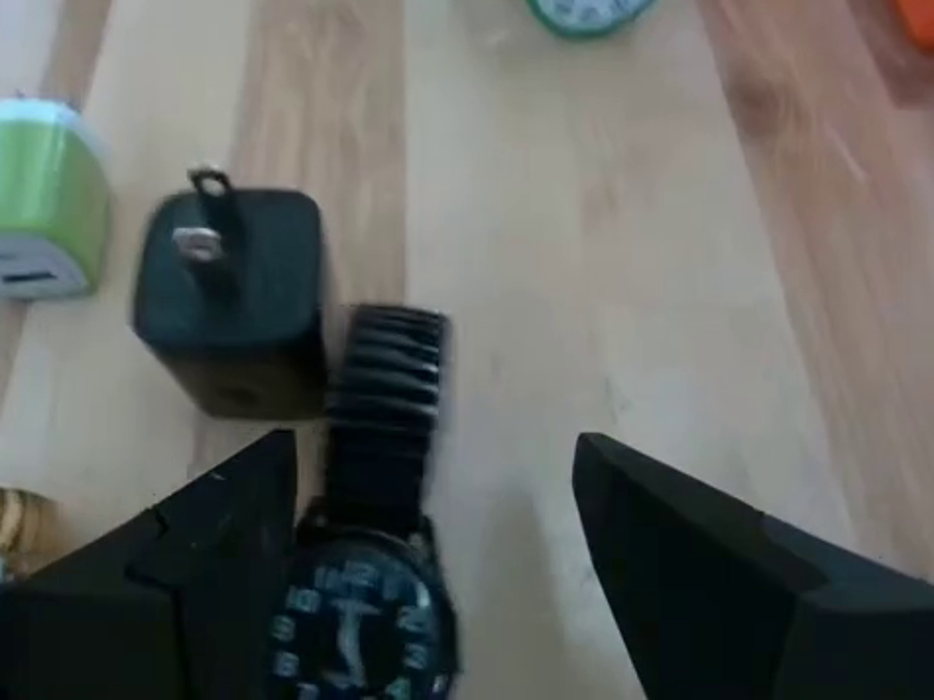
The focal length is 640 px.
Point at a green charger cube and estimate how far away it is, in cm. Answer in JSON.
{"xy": [18, 231], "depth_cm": 13.1}
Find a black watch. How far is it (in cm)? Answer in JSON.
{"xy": [364, 634], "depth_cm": 9.9}
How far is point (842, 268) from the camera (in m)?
0.150
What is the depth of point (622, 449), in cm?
9.8
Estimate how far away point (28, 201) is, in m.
0.133
